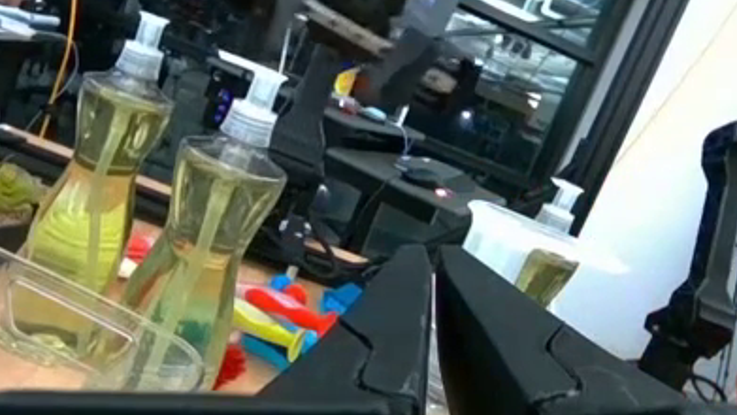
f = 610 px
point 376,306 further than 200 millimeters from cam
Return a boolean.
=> False
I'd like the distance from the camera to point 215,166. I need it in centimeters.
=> Around 37.6 centimeters.
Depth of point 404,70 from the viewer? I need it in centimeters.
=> Around 43.0 centimeters.
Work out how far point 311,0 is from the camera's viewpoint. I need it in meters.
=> Around 0.419 meters.
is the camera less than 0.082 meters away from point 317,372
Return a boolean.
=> True
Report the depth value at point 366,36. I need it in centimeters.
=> Around 41.9 centimeters.
